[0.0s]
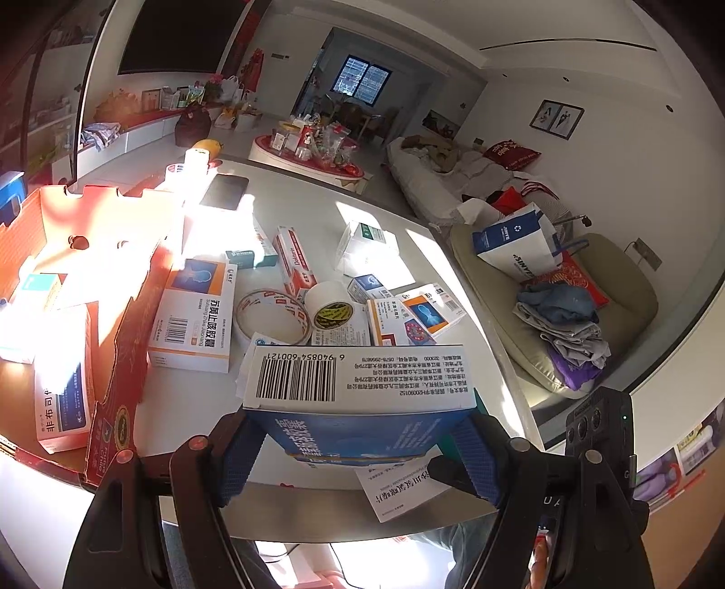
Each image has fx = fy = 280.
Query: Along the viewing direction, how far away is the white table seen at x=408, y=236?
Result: Approximately 26.5 inches.
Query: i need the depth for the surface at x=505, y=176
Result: The surface at x=505, y=176 sits about 84.5 inches away.
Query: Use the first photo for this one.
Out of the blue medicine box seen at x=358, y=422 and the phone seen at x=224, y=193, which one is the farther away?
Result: Looks like the phone.
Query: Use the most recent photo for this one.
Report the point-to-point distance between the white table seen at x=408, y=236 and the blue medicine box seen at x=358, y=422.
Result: approx 25.1 inches
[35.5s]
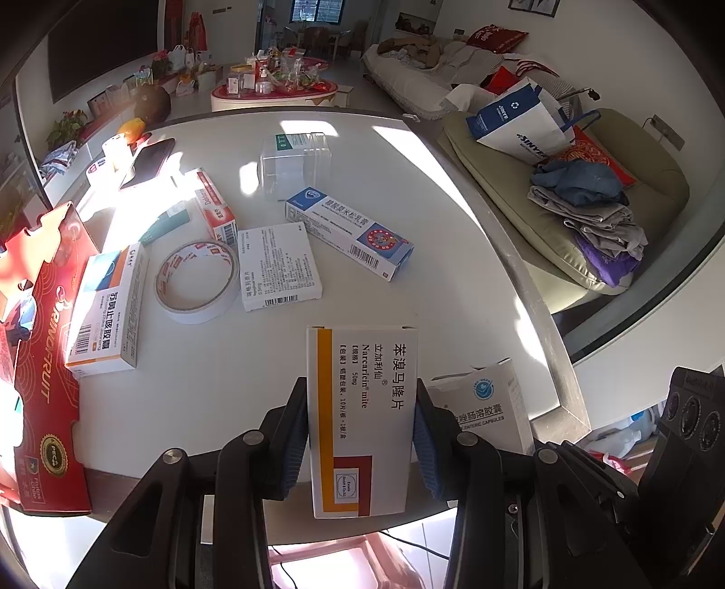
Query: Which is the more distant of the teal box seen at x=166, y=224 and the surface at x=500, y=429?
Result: I'd go with the teal box seen at x=166, y=224.
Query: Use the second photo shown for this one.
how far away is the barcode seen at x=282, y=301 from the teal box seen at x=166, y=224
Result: The distance is about 7.0 inches.
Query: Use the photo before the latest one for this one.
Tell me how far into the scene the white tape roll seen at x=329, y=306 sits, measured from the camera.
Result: 11.6 inches from the camera.
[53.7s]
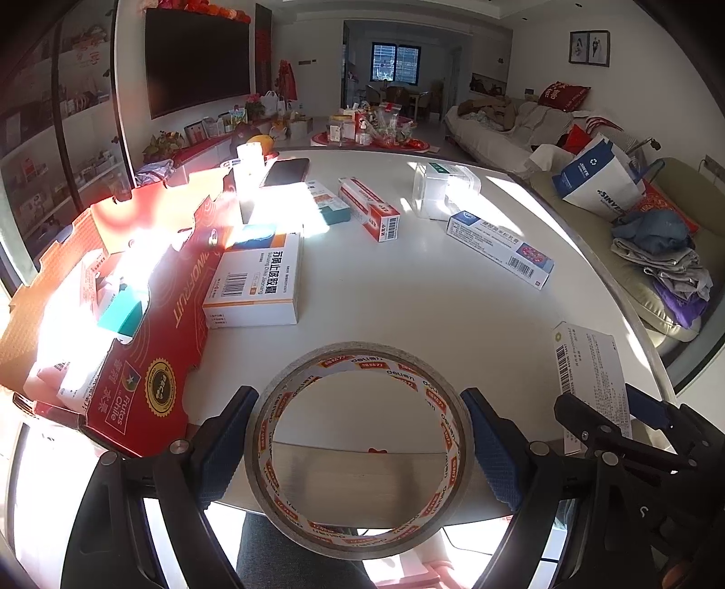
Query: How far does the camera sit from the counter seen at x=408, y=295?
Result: Its depth is about 10.0 inches.
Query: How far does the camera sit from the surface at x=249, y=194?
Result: 15.9 inches from the camera.
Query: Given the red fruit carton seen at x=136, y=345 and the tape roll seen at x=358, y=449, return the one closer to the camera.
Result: The red fruit carton is in front.
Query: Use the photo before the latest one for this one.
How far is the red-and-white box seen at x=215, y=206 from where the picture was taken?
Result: Somewhere near 9.6 inches.
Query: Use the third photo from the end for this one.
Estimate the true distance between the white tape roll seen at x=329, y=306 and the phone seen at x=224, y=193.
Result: 13.5 inches
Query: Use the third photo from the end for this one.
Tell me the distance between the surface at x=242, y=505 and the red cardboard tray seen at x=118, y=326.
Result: roughly 6.2 inches
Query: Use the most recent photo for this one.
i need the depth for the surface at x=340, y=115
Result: 50.6 inches from the camera.
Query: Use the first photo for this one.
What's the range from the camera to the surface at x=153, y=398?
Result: It's 7.4 inches away.
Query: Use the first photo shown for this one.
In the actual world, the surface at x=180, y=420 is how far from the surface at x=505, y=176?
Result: ~112.2 inches
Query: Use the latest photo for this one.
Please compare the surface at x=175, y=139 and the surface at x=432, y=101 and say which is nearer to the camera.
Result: Closer: the surface at x=175, y=139
